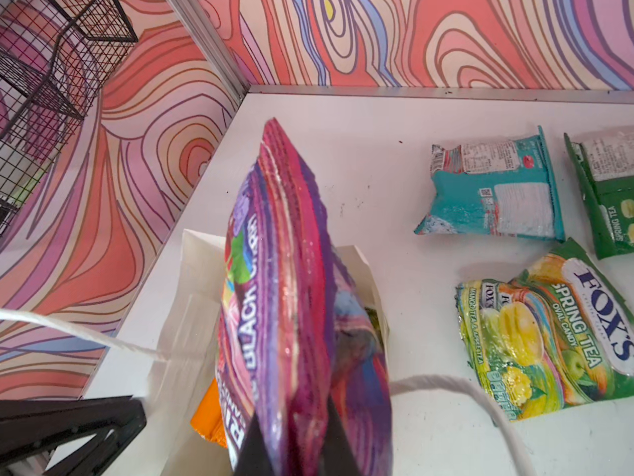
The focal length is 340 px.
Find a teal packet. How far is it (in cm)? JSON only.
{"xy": [494, 180], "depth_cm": 40.1}
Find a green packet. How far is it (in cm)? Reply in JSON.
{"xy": [561, 348], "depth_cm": 30.1}
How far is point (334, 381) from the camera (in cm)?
8.6
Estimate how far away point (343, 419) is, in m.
0.082
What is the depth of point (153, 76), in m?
0.616
